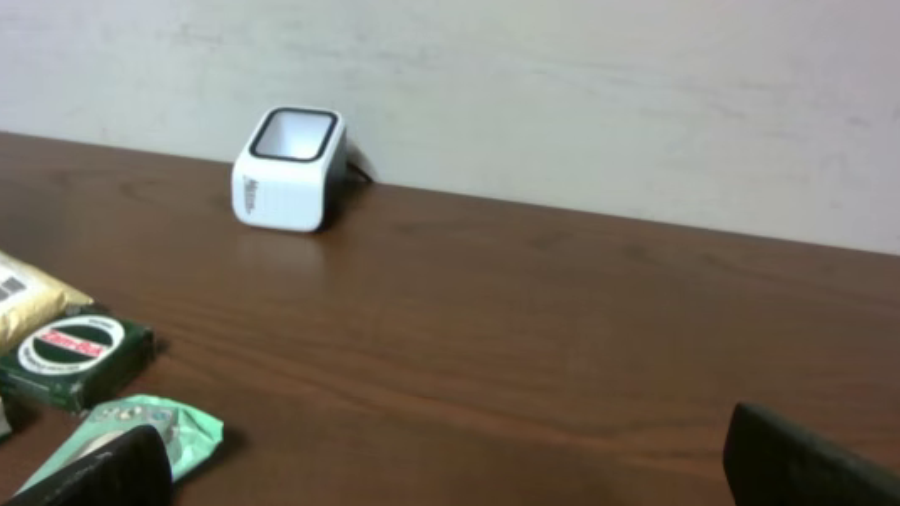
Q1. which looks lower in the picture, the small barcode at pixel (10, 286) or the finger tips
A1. In the picture, the finger tips appear lower than the small barcode at pixel (10, 286).

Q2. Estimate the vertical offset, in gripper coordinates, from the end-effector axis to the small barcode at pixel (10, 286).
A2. Move 3.4 inches down.

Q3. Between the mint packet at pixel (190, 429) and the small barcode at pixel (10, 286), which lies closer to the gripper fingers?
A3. The mint packet is nearer.

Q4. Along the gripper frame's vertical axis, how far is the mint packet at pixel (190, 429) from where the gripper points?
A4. It's 4.8 inches down in the gripper's frame.

